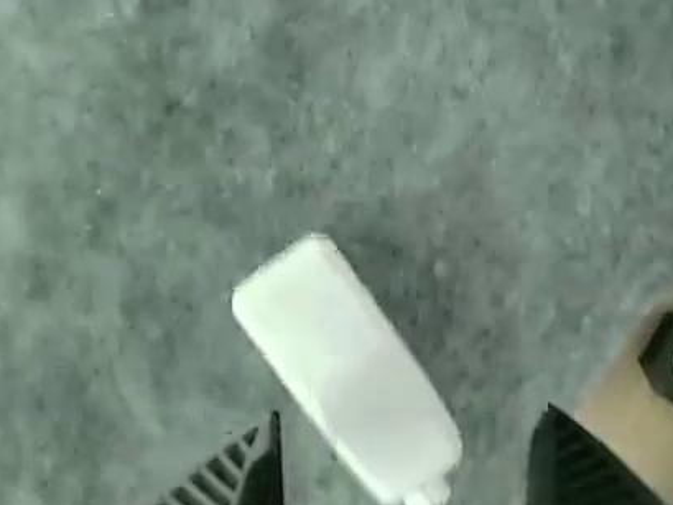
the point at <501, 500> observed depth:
6.3 in
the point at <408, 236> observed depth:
6.4 in
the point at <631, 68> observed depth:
6.7 in
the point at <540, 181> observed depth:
6.5 in
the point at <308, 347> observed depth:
4.8 in
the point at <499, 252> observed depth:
6.5 in
